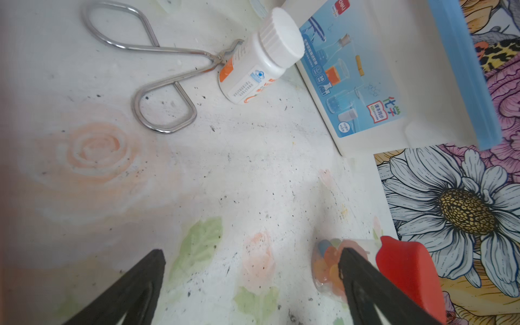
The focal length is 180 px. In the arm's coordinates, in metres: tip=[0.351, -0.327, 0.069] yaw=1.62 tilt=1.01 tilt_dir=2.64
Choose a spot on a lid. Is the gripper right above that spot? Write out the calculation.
Lid: at (280, 35)
Going straight down, the gripper lands at: (200, 248)
Error right in the image ≈ 0.015 m
Error up in the image ≈ 0.148 m
Image right, in the arm's axes = (cos(yaw), sin(yaw)) = (cos(1.62), sin(1.62)) = (-0.049, 0.999)
Image up, in the arm's axes = (-sin(yaw), cos(yaw)) = (-0.999, -0.049)
Move = error right × image right + error up × image up = 0.015 × (-0.049, 0.999) + 0.148 × (-0.999, -0.049) = (-0.149, 0.008) m
Target = tip + move = (0.351, -0.327) + (-0.149, 0.008) = (0.202, -0.319) m
Distance to move = √((-0.149)² + 0.008²) = 0.149 m
Lined up (within 0.02 m)? 0.149 ≥ 0.02, so no
